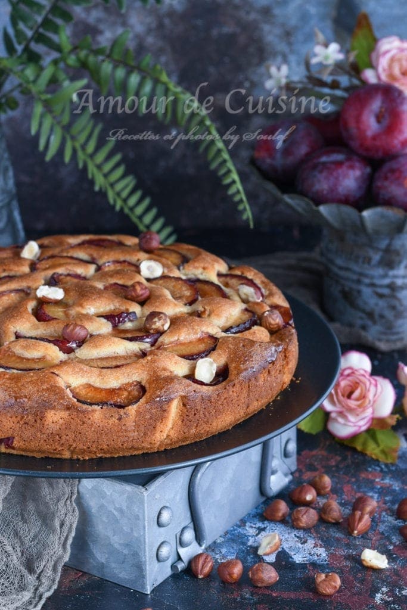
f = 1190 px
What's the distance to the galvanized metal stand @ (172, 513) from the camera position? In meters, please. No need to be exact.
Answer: 0.72 m or so.
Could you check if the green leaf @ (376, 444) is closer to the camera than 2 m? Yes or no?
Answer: Yes.
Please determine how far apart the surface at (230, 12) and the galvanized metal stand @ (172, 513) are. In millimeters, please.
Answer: My estimate is 555 mm.
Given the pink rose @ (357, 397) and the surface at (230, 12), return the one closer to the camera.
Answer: Pretty sure it's the pink rose @ (357, 397).
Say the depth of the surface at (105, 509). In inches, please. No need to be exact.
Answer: I'd estimate 28 in.
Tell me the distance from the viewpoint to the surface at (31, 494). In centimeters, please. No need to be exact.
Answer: It's roughly 74 cm from the lens.
